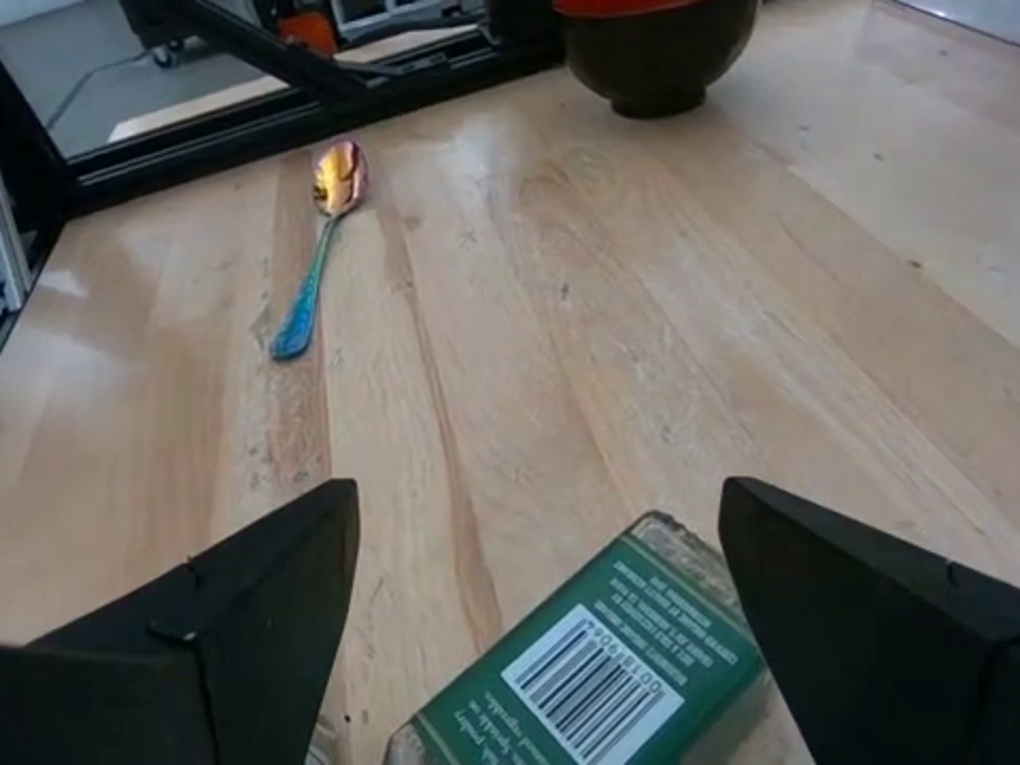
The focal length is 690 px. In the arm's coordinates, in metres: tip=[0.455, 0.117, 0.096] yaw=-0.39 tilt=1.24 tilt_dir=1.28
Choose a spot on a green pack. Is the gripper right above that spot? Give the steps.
Green pack: at (606, 651)
Going straight down, the gripper lands at: (587, 654)
Gap right in the image: about 0.004 m
Gap up in the image: about 0.001 m
Image right, in the arm's axes = (cos(yaw), sin(yaw)) = (cos(-0.39), sin(-0.39)) = (0.925, -0.380)
Image up, in the arm's axes = (-sin(yaw), cos(yaw)) = (0.380, 0.925)
Move = gap right * image right + gap up * image up = 0.004 * (0.925, -0.380) + 0.001 * (0.380, 0.925) = (0.004, -0.001) m
Goal = tip + move = (0.455, 0.117) + (0.004, -0.001) = (0.459, 0.116) m
Distance to move = sqrt(0.004^2 + (-0.001)^2) = 0.004 m
Lined up (within 0.02 m)? 0.004 < 0.02, so yes
